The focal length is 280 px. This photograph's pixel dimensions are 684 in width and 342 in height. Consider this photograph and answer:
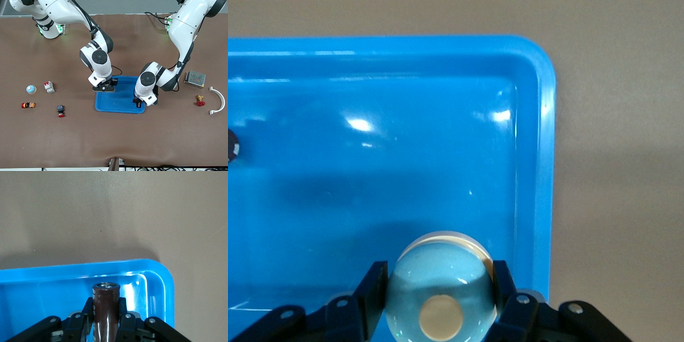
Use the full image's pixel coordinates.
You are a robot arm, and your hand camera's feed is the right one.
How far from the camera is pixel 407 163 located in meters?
0.24

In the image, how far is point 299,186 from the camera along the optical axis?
0.25 meters

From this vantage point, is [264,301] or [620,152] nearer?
[620,152]

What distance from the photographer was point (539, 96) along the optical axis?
20.6 centimetres

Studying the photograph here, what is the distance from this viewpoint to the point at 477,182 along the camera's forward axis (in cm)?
24.2

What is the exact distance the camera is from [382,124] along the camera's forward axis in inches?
9.50

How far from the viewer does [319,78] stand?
239 millimetres

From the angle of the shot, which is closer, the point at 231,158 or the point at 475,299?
the point at 475,299

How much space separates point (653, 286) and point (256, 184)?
0.38 m

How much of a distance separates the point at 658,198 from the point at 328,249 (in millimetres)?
303

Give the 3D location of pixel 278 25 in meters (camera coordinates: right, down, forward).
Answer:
(-0.157, -0.128, 0.239)

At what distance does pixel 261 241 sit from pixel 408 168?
0.517ft

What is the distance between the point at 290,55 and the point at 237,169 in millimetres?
121

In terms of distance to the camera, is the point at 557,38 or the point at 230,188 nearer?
the point at 557,38

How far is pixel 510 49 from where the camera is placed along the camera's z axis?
203 mm

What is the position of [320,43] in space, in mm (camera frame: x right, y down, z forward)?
(-104, -97, 207)

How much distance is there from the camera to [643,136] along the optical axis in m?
0.24

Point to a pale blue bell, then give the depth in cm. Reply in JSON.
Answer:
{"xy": [440, 281], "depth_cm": 13.3}
